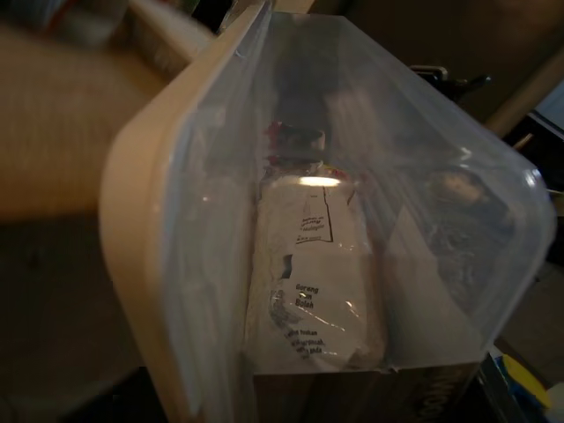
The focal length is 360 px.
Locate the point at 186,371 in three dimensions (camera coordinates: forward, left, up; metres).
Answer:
(0.075, 0.021, -0.034)

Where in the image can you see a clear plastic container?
(352, 220)

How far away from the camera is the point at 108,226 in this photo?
64mm

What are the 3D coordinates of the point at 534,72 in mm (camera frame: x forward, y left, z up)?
(911, -638, 353)

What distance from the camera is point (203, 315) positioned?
3.43 inches

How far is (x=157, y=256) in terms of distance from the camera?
6.6 centimetres

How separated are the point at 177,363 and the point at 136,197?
0.035 metres

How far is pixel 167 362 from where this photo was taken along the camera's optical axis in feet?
0.235

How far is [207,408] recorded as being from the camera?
9.4 centimetres

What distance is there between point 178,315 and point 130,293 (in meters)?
0.012

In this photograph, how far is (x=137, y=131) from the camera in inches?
2.97

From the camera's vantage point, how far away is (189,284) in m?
0.079

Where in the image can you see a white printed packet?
(308, 291)

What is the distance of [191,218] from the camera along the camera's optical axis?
8.1 centimetres
